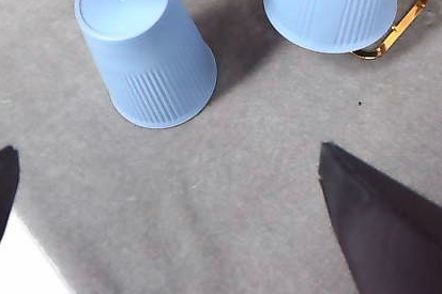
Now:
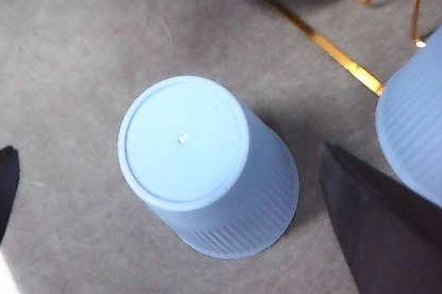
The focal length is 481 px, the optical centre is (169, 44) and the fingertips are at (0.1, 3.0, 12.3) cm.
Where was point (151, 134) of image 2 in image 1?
out of view
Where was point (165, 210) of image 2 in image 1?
[107, 41]
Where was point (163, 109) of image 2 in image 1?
out of view
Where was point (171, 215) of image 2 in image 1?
[113, 48]
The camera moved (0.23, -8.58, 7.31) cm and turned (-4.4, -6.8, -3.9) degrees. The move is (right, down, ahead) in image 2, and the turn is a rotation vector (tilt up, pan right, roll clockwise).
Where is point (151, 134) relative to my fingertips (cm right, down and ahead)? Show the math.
Same point in image 1: out of view, so can't triangulate
Depth ≈ 20.3 cm
Right of the camera = (x - centre x) * depth / focal length = (151 - 169) * 20.3 / 481 = -0.8 cm
Down from the camera = (y - centre y) * depth / focal length = (134 - 44) * 20.3 / 481 = 3.8 cm
Offset = (right, down, depth) - fingertips = (-0.8, 3.8, 20.3) - (0.1, 3.0, 12.3) = (-0.9, 0.8, 8.0) cm
Would closing now pinch that exact spot? no
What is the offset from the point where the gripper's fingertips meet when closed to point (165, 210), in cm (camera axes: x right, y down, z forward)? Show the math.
Same point in image 1: (107, 41)
Lens distortion: small
Without the rotation = (107, 41) rotated by (4.4, 6.8, 3.9) degrees = (166, 2)
Disparity in y = 2 - 210 = -208 px
Pixels from centre = 2 - 44 = -42 px
Depth = (focal length * move down - pixels from centre * move ahead) / disparity = (481 * (-8.58) - (-42) * 7.31) / (-208) = (-4126.98 - (-307.02)) / (-208) = -3819.96 / (-208) = 18.4 cm
Right of the camera = (x - centre x) * depth / focal length = (165 - 169) * 18.4 / 481 = -0.2 cm
Down from the camera = (y - centre y) * depth / focal length = (210 - 44) * 18.4 / 481 = 6.4 cm
Offset = (right, down, depth) - fingertips = (-0.2, 6.4, 18.4) - (0.1, 3.0, 12.3) = (-0.3, 3.4, 6.1) cm
Would closing now pinch that exact spot? no
